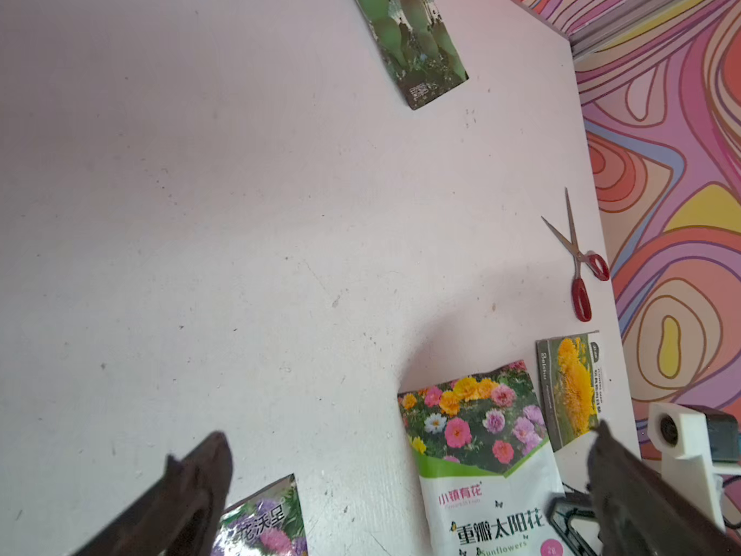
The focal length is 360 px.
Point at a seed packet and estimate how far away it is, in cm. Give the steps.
Position in the image: (473, 421)
Edges: (423, 498), (556, 467)
Apparent size = √((556 − 423)² + (498 − 467)²) = 137 px
True size ≈ 10.1 cm
Distance from the camera = focal length × true size ÷ apparent size = 360 × 10.1 ÷ 137 = 26.5 cm
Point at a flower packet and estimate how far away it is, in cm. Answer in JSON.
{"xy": [259, 547], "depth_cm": 20.7}
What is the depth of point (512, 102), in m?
0.469
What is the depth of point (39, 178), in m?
0.171
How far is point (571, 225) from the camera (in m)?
0.519
